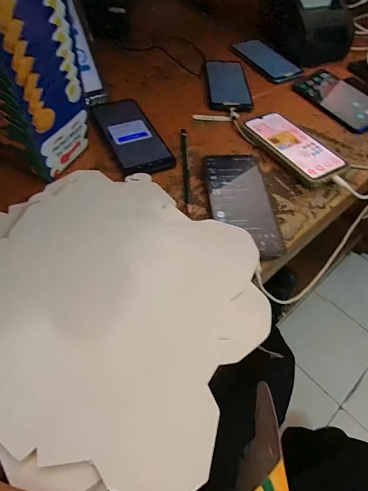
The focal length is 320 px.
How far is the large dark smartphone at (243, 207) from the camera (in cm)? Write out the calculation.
Opposite edges: (226, 155), (262, 260)
Actual size across the line of sight: about 14.1 cm
Apparent size = sqrt((262 - 226)^2 + (260 - 155)^2) = 111 px
Distance = focal length * actual size / apparent size = 320 * 14.1 / 111 = 40.6 cm
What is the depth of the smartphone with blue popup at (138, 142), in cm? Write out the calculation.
Opposite edges: (110, 102), (153, 173)
Actual size across the line of sight: about 12.3 cm
Apparent size = sqrt((153 - 110)^2 + (173 - 102)^2) = 83 px
Distance = focal length * actual size / apparent size = 320 * 12.3 / 83 = 47.4 cm
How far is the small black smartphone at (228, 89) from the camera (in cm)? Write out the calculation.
Opposite edges: (227, 61), (227, 110)
Actual size across the line of sight: about 8.8 cm
Apparent size = 110 - 61 = 49 px
Distance = focal length * actual size / apparent size = 320 * 8.8 / 49 = 57.5 cm
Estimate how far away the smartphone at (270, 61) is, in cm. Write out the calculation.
Opposite edges: (240, 42), (292, 79)
Actual size across the line of sight: about 13.0 cm
Apparent size = sqrt((292 - 240)^2 + (79 - 42)^2) = 64 px
Distance = focal length * actual size / apparent size = 320 * 13.0 / 64 = 65.0 cm
